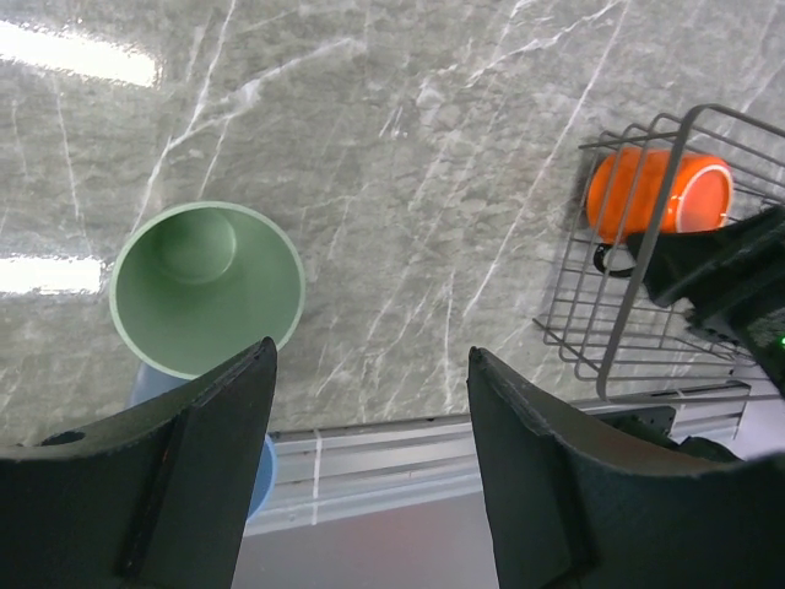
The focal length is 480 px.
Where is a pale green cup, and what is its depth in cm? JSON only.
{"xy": [209, 281], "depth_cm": 34.6}
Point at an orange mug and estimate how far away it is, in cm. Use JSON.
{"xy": [699, 203], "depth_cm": 39.2}
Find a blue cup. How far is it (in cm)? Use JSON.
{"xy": [153, 383], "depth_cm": 34.8}
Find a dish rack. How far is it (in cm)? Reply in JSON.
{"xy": [644, 346], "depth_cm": 59.4}
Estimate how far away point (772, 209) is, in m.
0.309
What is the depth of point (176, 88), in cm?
30.4
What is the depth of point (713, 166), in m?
0.380
